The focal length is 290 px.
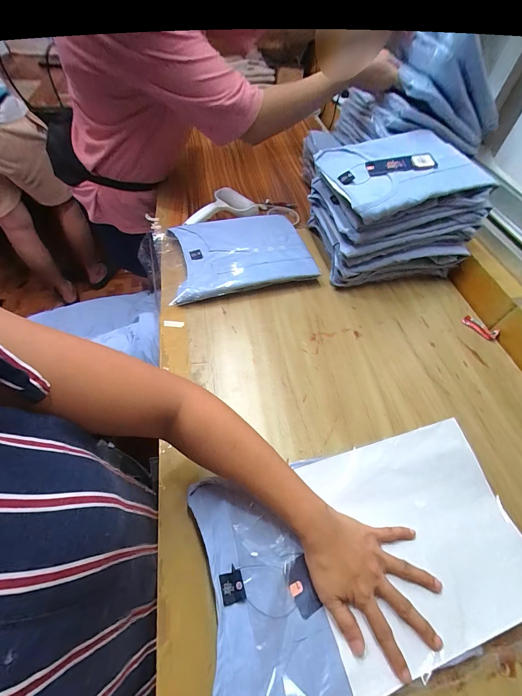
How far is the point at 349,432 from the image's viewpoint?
435 mm

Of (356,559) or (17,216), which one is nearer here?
(356,559)

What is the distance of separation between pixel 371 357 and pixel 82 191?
841 millimetres

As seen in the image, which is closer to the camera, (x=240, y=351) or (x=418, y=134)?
(x=240, y=351)

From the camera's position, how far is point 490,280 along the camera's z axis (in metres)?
0.56

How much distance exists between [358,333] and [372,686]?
441mm

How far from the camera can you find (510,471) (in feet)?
1.33

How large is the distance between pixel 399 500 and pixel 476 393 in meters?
0.25

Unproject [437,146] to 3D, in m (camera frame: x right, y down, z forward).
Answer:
(0.334, -0.383, 0.557)

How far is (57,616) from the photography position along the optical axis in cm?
16.1

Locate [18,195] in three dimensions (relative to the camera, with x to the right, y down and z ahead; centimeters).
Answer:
(-101.0, -63.4, 122.4)

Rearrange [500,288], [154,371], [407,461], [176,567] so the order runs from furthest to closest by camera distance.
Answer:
[500,288]
[407,461]
[176,567]
[154,371]

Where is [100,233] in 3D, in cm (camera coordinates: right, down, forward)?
(-50.5, -36.1, 92.6)

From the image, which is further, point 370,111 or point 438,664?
point 370,111

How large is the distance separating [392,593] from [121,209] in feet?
3.18

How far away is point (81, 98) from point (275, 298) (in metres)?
0.64

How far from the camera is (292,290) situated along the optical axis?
58.7 centimetres

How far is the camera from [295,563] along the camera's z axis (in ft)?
1.04

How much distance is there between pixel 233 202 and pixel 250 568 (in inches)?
28.27

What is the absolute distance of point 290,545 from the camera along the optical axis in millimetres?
322

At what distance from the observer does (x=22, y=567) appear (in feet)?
0.49

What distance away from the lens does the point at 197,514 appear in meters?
0.33

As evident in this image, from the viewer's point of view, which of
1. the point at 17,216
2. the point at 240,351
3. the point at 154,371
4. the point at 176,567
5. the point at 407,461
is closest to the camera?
the point at 154,371
